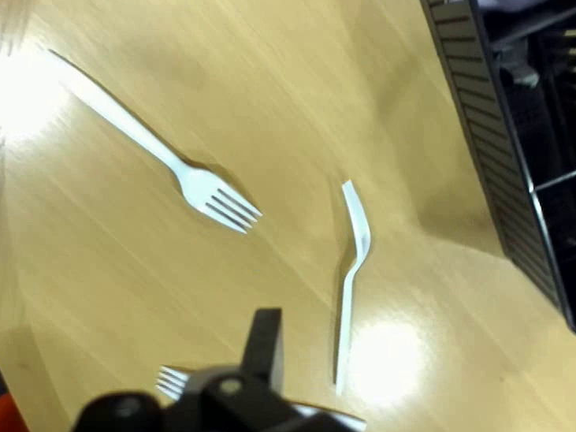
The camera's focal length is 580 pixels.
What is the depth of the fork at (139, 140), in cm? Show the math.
True size ≈ 14.7 cm
Edges: (58, 77), (251, 227)
Apparent size = √((251 - 58)² + (227 - 77)²) = 244 px
Depth = focal length × true size / apparent size = 580 × 14.7 / 244 = 34.9 cm
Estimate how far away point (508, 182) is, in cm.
33.5
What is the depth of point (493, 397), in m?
0.464
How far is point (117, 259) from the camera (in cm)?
38.6
